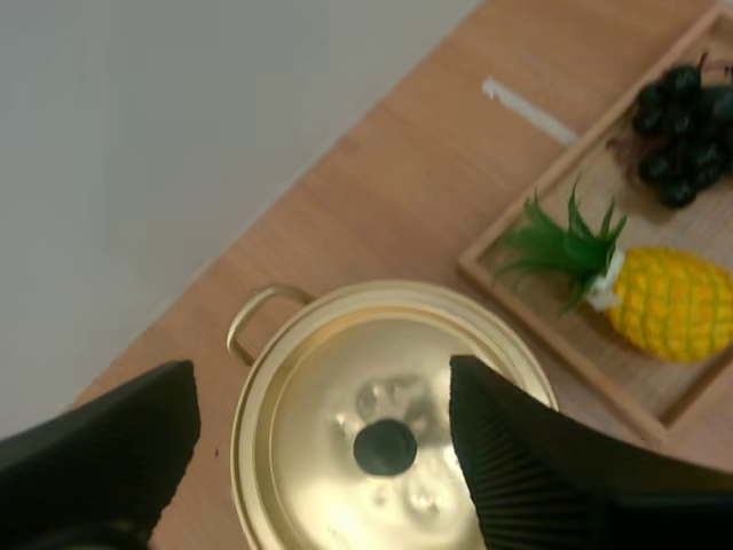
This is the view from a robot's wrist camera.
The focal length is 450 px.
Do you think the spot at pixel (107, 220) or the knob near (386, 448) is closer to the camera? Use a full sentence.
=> Between the spot at pixel (107, 220) and the knob near (386, 448), the one more in the foreground is the knob near (386, 448).
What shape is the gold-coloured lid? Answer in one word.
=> Round
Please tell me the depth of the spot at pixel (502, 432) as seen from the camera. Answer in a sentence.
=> The distance from the camera to the spot at pixel (502, 432) comes out to 82 millimeters.
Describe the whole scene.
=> A gold-coloured pot with a lid and a black knob sits on a wooden surface, between two black gripper fingers. To the right is a wooden tray holding a yellow pineapple with green leaves and a bunch of dark grapes. A plain grey area fills the upper left.
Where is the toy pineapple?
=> The toy pineapple is in the wooden tray, next to the dark grapes.
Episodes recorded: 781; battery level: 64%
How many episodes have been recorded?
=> 781 episodes
